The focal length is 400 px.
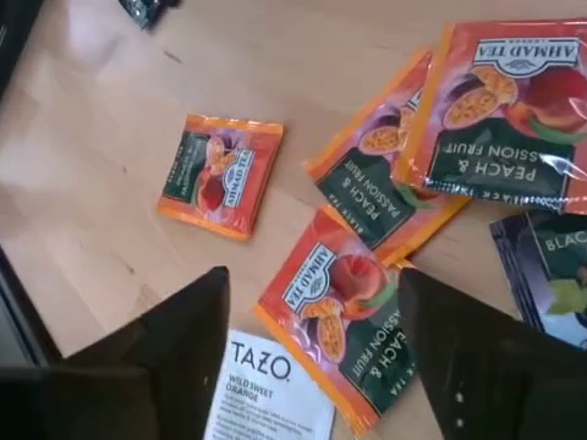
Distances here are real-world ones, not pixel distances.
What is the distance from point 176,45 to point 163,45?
0.053 ft

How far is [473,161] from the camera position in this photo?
5.52 inches

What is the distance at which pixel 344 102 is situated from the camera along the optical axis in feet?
0.634

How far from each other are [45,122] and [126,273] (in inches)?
8.40

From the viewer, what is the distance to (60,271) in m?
0.310

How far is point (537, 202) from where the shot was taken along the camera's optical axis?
0.128 m

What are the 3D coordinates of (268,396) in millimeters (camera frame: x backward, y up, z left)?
(-180, -80, 11)

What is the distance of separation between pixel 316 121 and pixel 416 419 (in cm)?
13.8

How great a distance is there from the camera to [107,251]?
27.9cm

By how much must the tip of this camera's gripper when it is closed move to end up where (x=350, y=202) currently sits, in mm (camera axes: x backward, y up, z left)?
(-66, 25, -17)

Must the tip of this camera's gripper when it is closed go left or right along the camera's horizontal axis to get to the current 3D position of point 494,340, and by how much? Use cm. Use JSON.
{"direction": "right", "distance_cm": 2.6}

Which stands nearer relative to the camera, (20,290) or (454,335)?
(454,335)

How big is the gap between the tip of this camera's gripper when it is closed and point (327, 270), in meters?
0.066

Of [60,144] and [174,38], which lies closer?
[174,38]

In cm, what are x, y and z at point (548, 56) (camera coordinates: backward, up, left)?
(-14.0, 5.7, -8.9)

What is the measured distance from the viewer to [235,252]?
0.697 ft

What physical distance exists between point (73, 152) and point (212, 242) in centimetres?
19.1

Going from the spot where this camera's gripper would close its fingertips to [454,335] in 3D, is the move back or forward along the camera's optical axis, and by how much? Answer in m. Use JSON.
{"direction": "back", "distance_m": 0.030}

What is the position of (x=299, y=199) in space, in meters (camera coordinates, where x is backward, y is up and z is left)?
(-0.197, 0.010, -0.003)

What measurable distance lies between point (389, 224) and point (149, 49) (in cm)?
23.8

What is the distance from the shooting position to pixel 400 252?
0.523 ft

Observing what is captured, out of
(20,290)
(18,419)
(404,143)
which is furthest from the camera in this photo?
(20,290)

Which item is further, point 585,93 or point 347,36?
point 347,36

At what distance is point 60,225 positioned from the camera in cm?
32.3

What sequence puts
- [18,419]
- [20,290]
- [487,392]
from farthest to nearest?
[20,290]
[487,392]
[18,419]

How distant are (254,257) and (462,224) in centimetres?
10.0

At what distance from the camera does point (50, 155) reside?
356 mm
